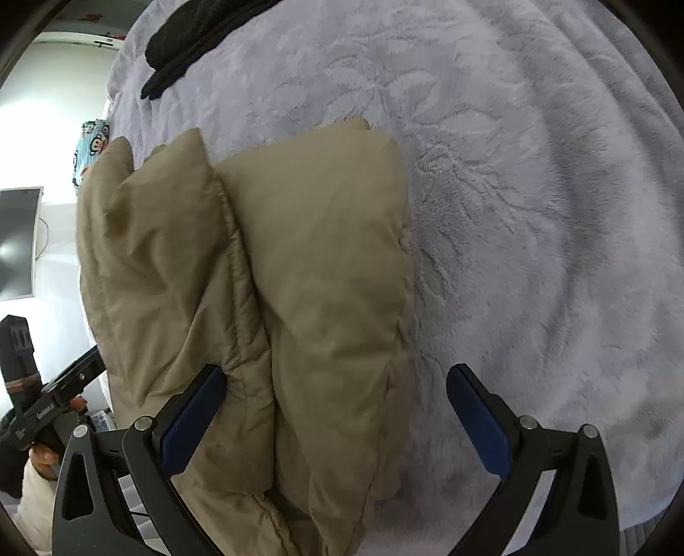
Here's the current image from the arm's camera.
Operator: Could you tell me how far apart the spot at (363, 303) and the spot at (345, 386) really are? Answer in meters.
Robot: roughly 0.035 meters
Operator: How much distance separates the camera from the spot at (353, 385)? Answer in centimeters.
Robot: Close to 10.1 centimeters.
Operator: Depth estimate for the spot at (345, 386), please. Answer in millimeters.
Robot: Depth: 101 millimeters.
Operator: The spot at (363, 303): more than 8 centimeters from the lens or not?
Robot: yes
